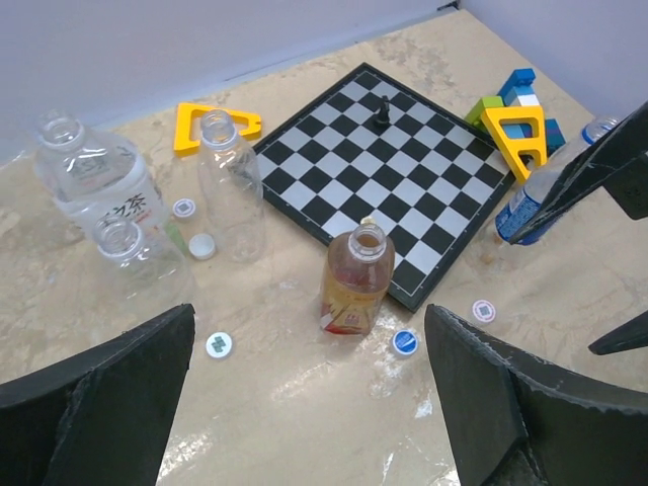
Suppose someone at the camera is told the bottle at (358, 267) is rightward of the white cap at (200, 245). Were they told the truth?
=> yes
Were the bottle at (358, 267) swapped with the white cap at (200, 245), would the bottle at (358, 267) move toward the left side of the frame?
=> yes
A slot cut to match the width of the chessboard at (430, 176) is used for the blue cap at (403, 341). Is the slot too narrow or too wide for it?
=> too wide
Treating the image as a 2D array with row 0 at the bottom, is the blue cap at (403, 341) in a higher-numbered row than the white cap at (200, 245)?
=> no
After mirroring the image left-to-right, which would appear higher, the bottle at (358, 267) or the blue cap at (403, 341)?
=> the bottle
